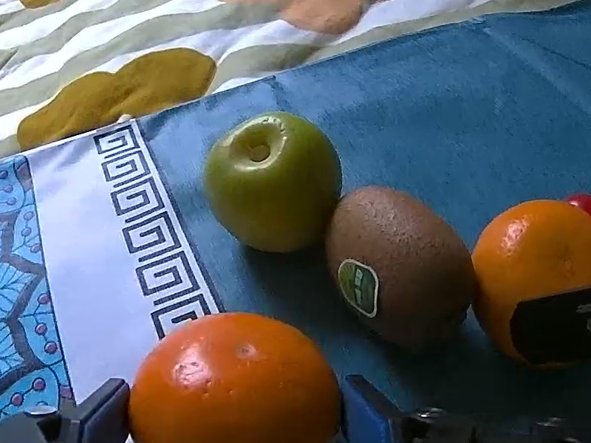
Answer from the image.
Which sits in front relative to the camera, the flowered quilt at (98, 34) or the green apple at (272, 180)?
The green apple
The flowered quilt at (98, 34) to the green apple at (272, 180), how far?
Roughly 0.676 m
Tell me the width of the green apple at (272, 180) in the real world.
Roughly 0.053 m
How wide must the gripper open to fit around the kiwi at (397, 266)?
Roughly 0.058 m
